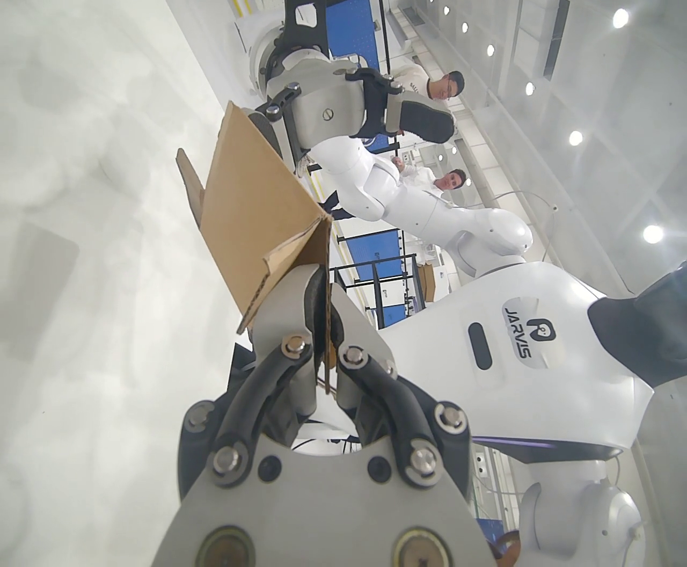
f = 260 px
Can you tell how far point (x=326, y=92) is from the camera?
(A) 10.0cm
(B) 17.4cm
(B) 17.4cm
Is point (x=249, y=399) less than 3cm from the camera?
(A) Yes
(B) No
(B) No
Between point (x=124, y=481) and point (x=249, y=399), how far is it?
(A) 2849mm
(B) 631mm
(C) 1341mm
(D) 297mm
(D) 297mm
